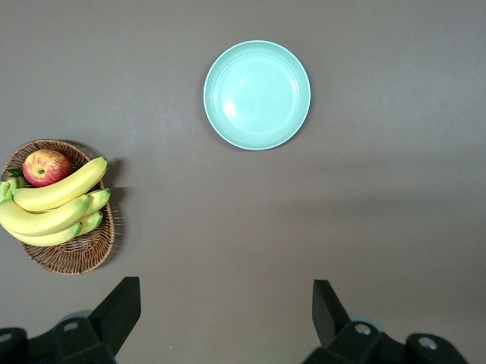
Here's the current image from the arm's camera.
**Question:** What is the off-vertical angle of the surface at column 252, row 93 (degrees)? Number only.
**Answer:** 89

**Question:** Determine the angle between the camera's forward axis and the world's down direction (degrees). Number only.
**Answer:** 9

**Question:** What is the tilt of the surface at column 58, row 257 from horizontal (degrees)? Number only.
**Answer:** 30

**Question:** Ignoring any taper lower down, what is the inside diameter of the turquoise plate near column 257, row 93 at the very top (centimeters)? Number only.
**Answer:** 18.8

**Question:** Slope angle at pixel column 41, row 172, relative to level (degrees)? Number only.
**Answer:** 11

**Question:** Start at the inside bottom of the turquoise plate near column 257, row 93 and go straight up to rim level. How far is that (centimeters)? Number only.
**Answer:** 2.1

